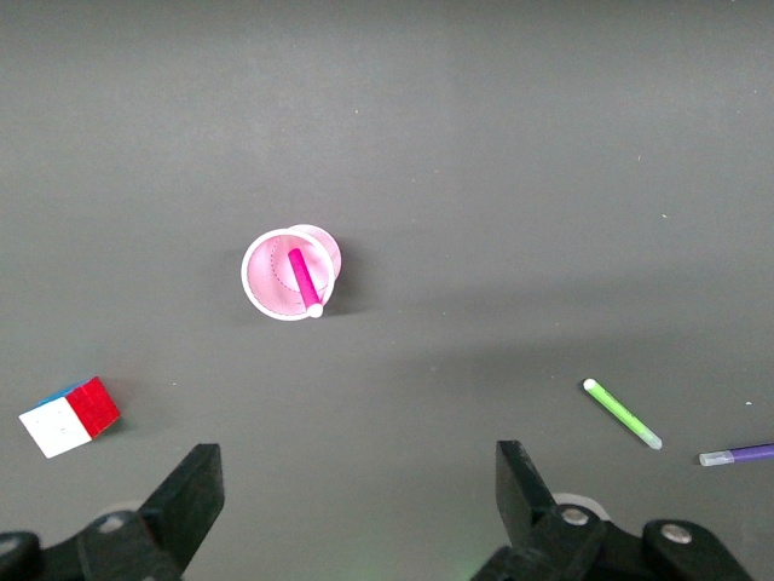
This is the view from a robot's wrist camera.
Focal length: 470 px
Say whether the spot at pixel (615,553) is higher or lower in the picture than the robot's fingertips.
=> Lower.
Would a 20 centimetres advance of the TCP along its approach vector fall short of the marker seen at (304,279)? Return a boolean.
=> True
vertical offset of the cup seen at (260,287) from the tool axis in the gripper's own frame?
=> Up by 0.042 metres.
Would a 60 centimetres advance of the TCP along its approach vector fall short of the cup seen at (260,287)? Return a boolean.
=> False
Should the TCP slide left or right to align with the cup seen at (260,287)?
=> Left.
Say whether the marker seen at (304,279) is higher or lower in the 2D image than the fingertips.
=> Higher.
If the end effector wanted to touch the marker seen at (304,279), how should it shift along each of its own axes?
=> Left by 0.075 metres, then up by 0.052 metres, then forward by 0.301 metres.
